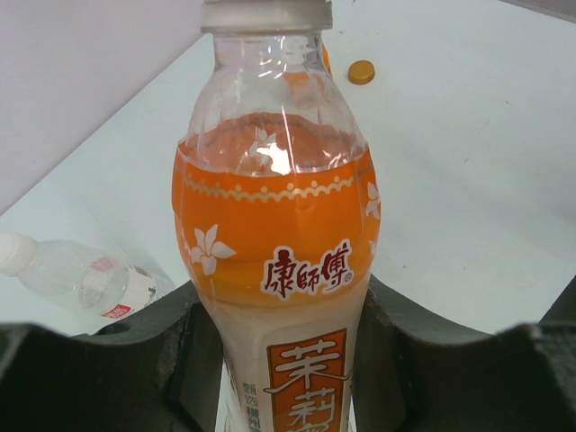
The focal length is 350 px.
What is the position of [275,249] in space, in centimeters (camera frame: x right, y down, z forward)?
(-0.4, 0.7, 8.1)

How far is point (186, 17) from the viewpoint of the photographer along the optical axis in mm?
642

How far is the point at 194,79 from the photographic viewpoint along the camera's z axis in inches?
24.92

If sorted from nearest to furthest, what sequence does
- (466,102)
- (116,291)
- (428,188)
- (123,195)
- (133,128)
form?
1. (116,291)
2. (428,188)
3. (466,102)
4. (123,195)
5. (133,128)

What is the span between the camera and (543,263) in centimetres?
38.0

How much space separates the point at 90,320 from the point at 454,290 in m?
0.476

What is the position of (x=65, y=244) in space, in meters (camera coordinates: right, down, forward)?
(-0.212, 0.024, 0.327)

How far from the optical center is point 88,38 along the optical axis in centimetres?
55.4

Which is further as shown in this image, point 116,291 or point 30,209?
point 30,209

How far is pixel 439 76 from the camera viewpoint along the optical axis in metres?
0.507

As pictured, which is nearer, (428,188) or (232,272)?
(232,272)

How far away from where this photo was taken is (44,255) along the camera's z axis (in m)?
0.293

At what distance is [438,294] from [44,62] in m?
0.648

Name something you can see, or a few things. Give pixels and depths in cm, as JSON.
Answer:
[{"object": "taller orange-drink bottle", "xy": [274, 225], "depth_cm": 8.0}, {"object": "loose orange cap", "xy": [361, 71], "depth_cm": 53.3}]

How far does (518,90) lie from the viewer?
18.42 inches

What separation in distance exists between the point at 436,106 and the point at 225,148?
479mm

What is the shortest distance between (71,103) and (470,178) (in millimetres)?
635

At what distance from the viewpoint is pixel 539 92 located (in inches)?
18.09
